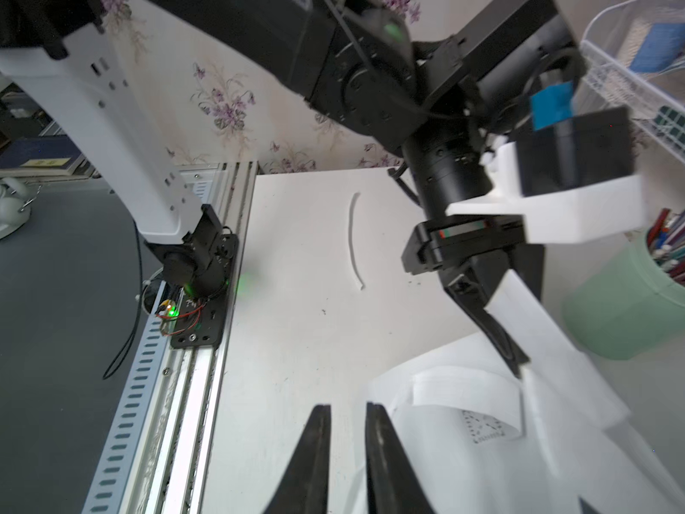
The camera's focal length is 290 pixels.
closer one (point (125, 318), point (576, 176)): point (576, 176)
proximity winner point (644, 363) vs point (214, 494): point (214, 494)
distance from camera to point (643, 124): 36.6 centimetres
distance camera to point (104, 294): 48.7 centimetres
point (651, 263) depth: 31.6 centimetres
